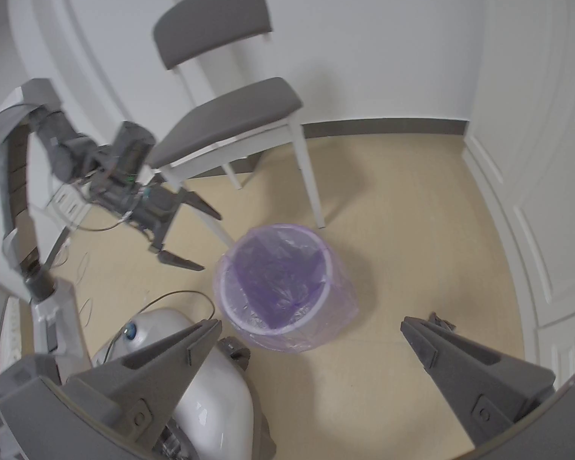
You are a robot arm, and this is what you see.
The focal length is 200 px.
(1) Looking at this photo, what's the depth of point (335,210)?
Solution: 28.1 inches
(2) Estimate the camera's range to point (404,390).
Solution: 13.4 inches
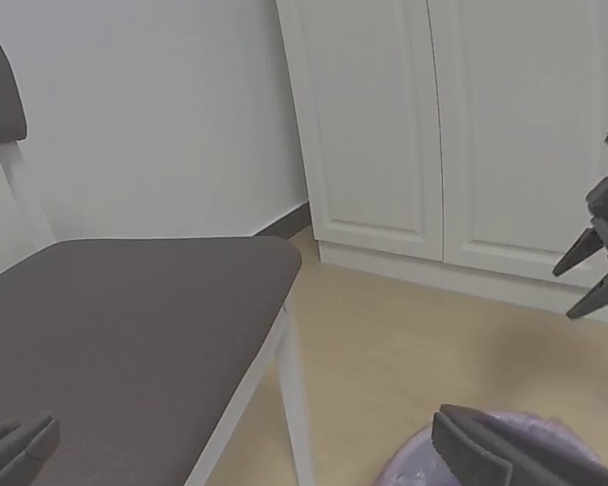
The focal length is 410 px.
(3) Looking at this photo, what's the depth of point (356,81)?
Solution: 37.3 inches
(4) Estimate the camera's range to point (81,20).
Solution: 29.7 inches
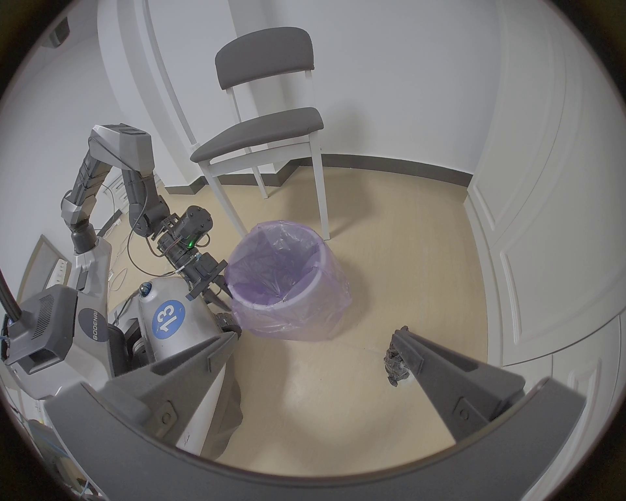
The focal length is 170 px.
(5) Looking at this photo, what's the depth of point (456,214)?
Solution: 26.4 inches
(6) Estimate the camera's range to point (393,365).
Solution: 12.2 inches
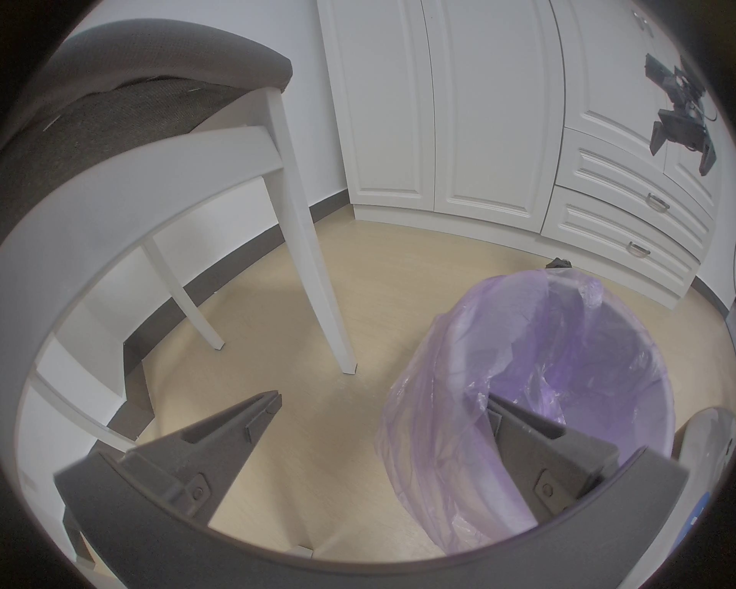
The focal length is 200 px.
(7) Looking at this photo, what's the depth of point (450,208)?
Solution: 26.1 inches
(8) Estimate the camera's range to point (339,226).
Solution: 36.1 inches
